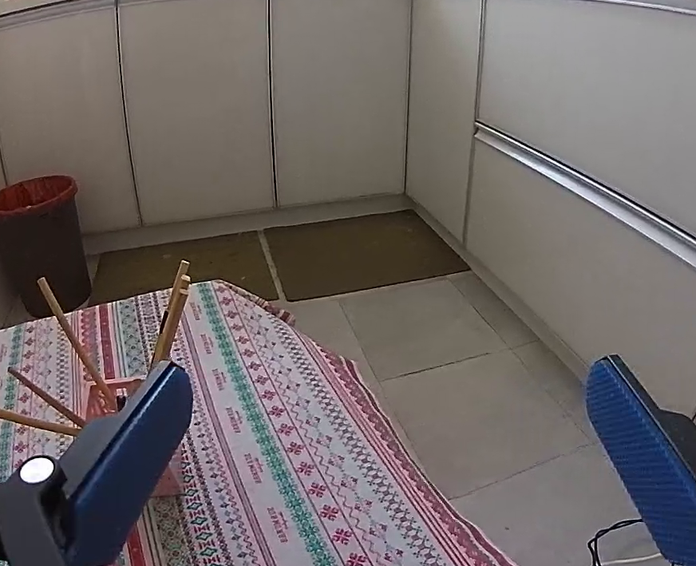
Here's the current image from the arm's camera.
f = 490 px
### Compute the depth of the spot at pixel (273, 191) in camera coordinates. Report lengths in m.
Its depth is about 1.416 m.

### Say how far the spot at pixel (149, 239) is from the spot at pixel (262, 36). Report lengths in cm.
roughly 66.8 cm

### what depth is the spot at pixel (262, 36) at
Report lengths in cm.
116.0 cm or so.

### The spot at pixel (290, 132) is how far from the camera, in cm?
It's 132.7 cm away.

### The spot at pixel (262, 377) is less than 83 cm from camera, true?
Yes.

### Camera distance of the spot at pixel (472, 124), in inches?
41.5 in or so.

